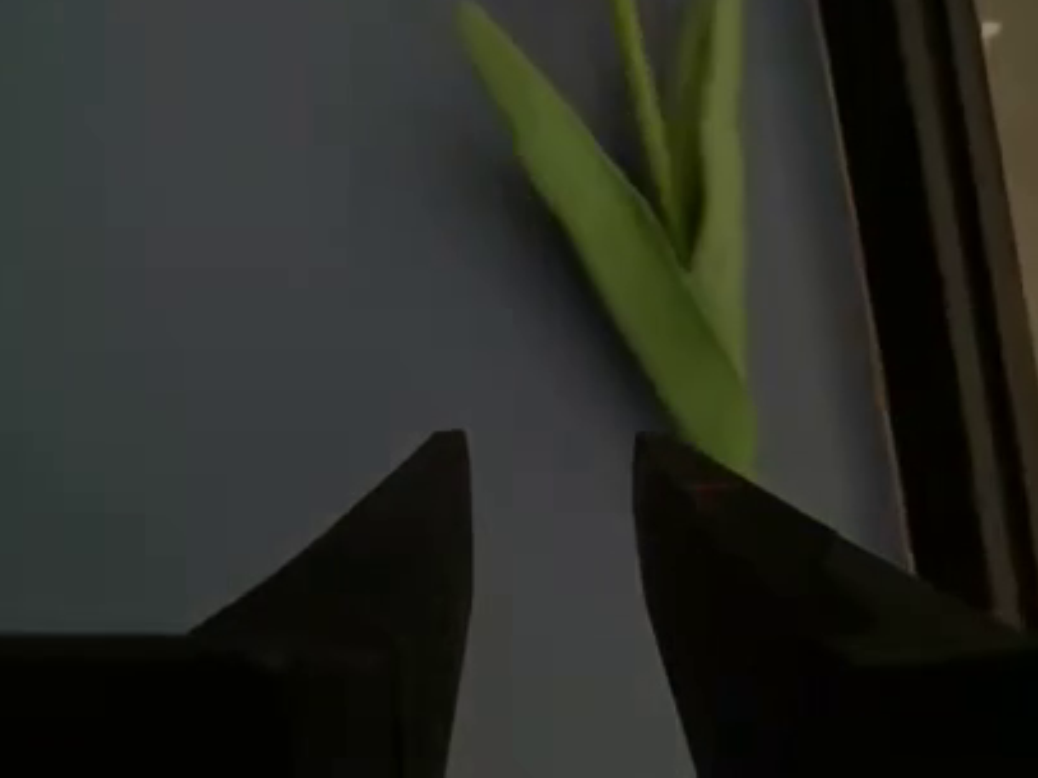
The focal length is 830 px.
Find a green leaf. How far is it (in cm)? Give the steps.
Position in the image: (600, 207)
Edges: (577, 254), (651, 210)
Size in pixels = √((651 - 577)² + (254 - 210)²) = 86 px
Real size ≈ 1.5 cm
Distance from the camera = focal length · real size / size in pixels = 830 · 1.5 / 86 = 14.5 cm
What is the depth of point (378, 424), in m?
0.149
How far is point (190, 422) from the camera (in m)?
0.138
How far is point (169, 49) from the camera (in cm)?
13.8
